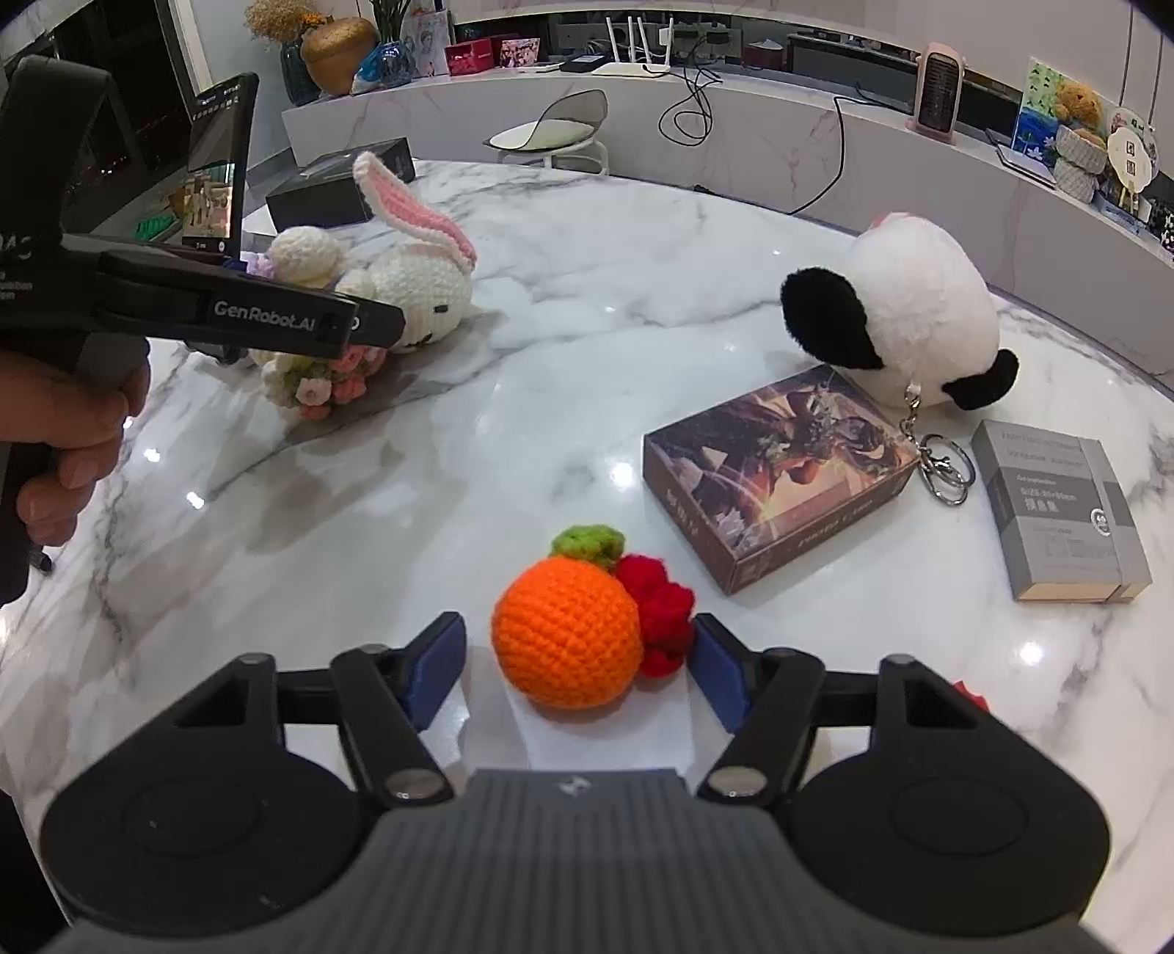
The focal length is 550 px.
Prompt: Ignore everything else; how wide is the crocheted orange at pixel x=569, y=643 in centimetres? Return JSON.
Response: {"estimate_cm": 3.7}

Prompt: Pick the farther one: the crocheted orange at pixel x=569, y=643 or the grey box at pixel x=1049, y=534. Return JSON.
Response: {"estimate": "grey box"}

Prompt: Measure how far the grey box at pixel x=1049, y=534 and the crocheted orange at pixel x=569, y=643 are from each other. In centimetres, please. Return JSON.
Response: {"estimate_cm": 18.7}

